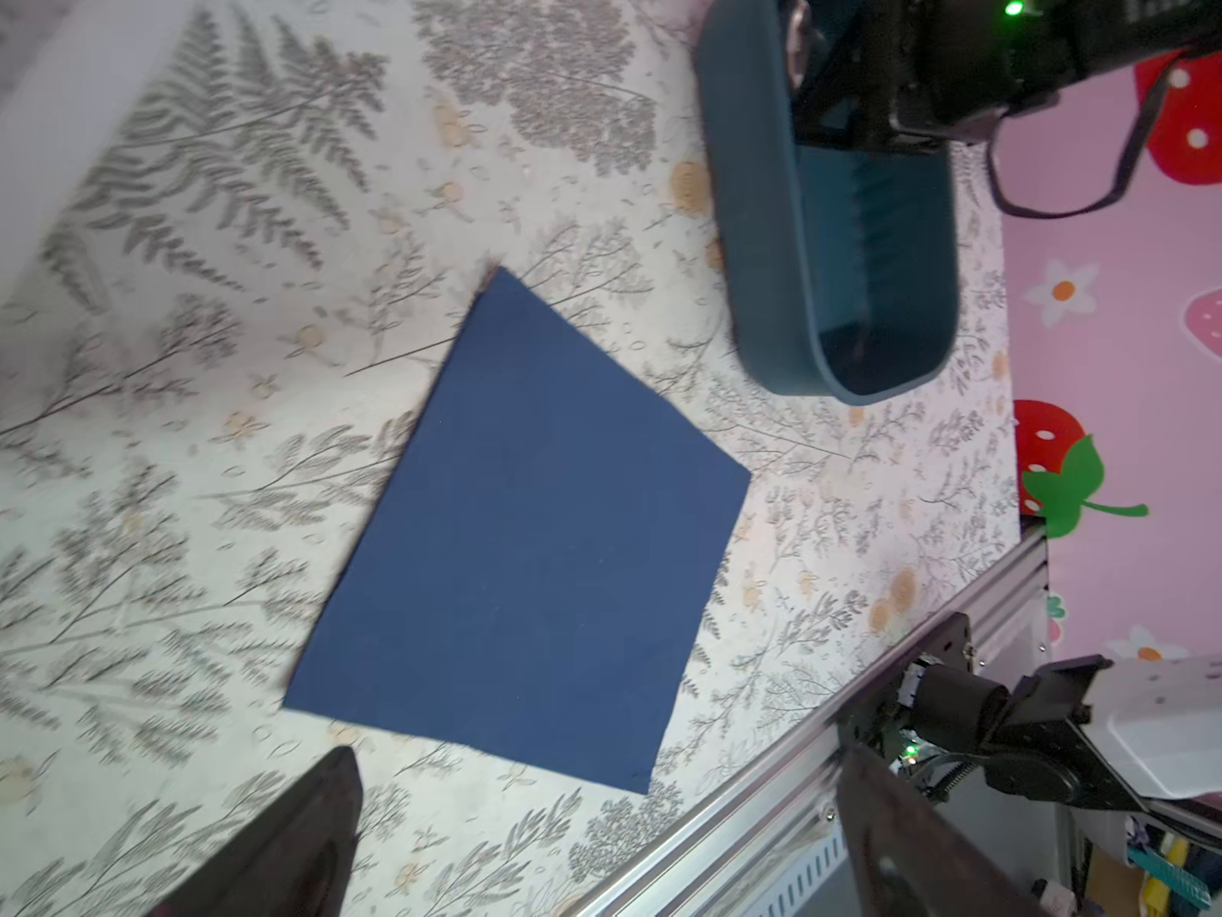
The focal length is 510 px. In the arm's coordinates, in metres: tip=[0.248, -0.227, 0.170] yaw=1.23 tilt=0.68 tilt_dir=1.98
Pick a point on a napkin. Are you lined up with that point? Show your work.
Napkin: at (525, 539)
Going straight down, the gripper lands at: (414, 597)
Gap right in the image ≈ 0.053 m
Gap up in the image ≈ 0.021 m
Image right, in the arm's axes = (cos(yaw), sin(yaw)) = (cos(1.23), sin(1.23)) = (0.334, 0.942)
Image up, in the arm's axes = (-sin(yaw), cos(yaw)) = (-0.942, 0.334)
Move = gap right · image right + gap up · image up = 0.053 · (0.334, 0.942) + 0.021 · (-0.942, 0.334) = (-0.002, 0.057) m
Goal = tip + move = (0.248, -0.227) + (-0.002, 0.057) = (0.246, -0.170) m
Distance to move = √((-0.002)² + 0.057²) = 0.057 m
Lined up (within 0.02 m)? 0.057 ≥ 0.02, so no
